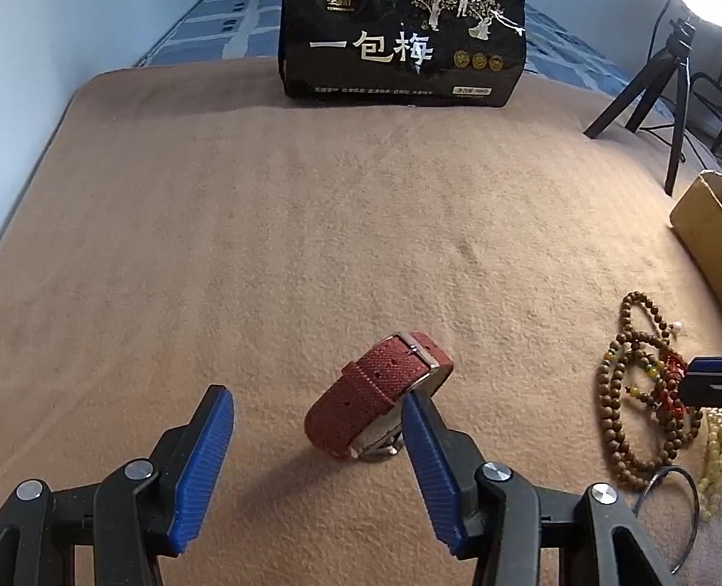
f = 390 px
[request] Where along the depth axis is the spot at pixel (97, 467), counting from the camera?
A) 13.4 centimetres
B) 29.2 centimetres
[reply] A)
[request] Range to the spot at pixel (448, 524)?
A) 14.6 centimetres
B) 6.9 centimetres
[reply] B)
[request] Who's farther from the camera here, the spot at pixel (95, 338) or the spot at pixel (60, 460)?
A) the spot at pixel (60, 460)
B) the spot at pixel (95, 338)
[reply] B)
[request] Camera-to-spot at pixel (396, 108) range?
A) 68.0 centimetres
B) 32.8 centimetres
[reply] B)
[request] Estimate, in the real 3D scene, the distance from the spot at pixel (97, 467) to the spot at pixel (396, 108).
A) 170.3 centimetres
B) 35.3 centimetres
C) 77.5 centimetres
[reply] B)
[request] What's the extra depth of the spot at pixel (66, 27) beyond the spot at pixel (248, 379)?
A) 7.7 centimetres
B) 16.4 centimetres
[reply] A)
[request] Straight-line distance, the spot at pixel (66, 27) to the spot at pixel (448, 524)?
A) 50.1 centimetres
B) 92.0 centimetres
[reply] A)
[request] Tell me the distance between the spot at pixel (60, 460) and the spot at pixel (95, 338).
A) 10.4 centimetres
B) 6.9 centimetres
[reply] B)
